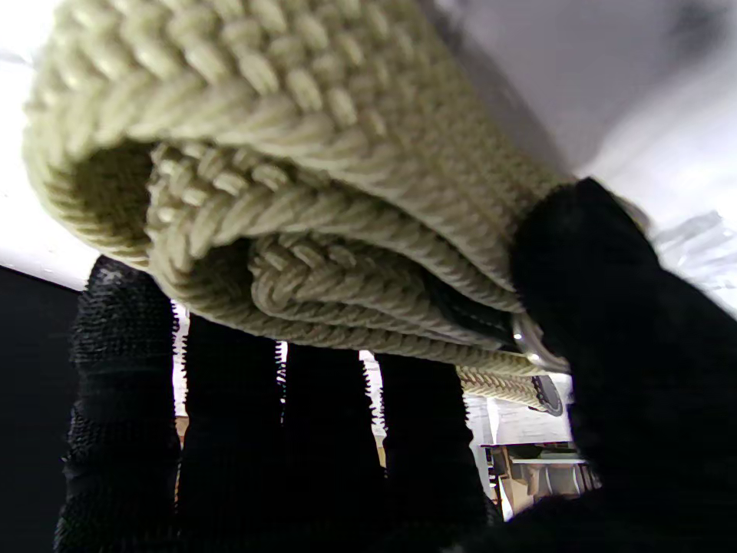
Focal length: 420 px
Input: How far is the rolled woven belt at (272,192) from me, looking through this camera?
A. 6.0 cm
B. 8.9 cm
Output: A. 6.0 cm
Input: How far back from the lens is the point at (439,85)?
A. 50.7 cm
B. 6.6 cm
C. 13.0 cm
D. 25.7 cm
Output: B. 6.6 cm
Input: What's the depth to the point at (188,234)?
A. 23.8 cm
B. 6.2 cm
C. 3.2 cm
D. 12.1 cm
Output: B. 6.2 cm
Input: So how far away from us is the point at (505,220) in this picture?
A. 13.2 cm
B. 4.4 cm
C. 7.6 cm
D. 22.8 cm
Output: C. 7.6 cm
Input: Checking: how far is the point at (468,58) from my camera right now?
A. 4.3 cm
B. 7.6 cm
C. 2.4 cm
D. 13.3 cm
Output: B. 7.6 cm
